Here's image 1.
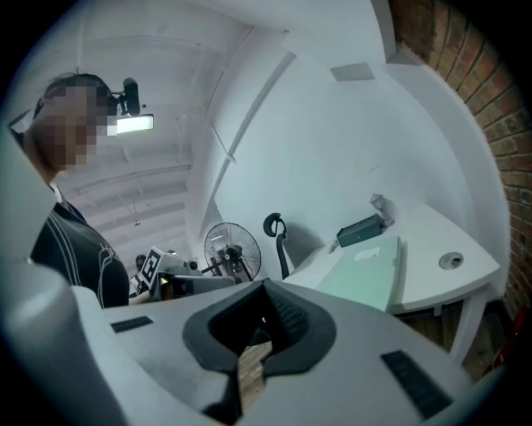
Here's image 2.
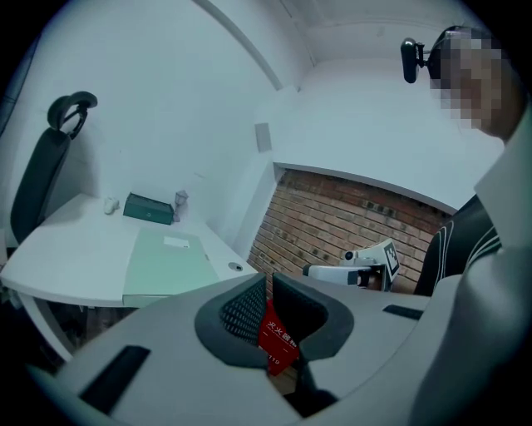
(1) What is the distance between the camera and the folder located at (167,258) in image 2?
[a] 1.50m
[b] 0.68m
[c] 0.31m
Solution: c
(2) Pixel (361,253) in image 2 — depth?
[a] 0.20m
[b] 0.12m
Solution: a
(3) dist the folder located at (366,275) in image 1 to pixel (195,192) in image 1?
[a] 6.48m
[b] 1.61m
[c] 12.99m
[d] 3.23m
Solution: d
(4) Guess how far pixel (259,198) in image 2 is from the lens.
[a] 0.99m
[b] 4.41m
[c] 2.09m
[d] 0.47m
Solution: a
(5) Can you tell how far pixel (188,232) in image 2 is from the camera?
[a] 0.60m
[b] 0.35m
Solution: a
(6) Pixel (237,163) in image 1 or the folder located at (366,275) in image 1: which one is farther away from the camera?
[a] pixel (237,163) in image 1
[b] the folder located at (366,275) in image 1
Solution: a
